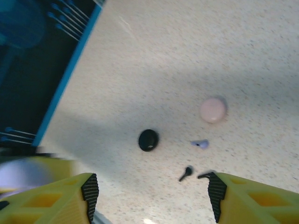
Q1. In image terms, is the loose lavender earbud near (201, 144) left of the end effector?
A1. nope

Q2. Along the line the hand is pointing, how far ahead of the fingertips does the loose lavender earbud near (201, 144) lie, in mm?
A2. about 208 millimeters

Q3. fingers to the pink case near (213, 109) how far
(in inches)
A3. about 10.5 inches

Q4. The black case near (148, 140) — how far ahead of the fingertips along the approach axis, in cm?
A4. about 25.4 centimeters

